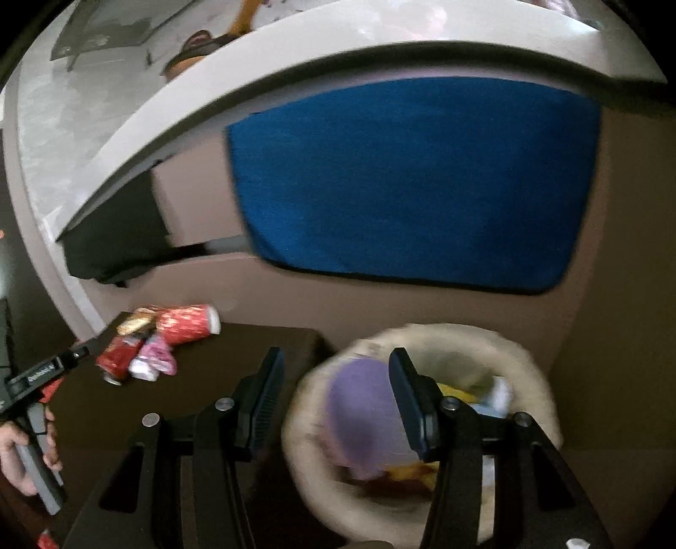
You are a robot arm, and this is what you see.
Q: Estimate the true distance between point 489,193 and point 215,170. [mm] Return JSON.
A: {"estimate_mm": 279}
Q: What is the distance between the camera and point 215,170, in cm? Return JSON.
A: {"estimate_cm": 24.8}
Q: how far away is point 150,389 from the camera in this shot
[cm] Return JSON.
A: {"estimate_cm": 29.1}
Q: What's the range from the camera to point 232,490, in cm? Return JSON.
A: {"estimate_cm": 4.4}
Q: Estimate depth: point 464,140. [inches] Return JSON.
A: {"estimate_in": 6.6}
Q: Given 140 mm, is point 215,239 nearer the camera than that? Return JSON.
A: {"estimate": false}
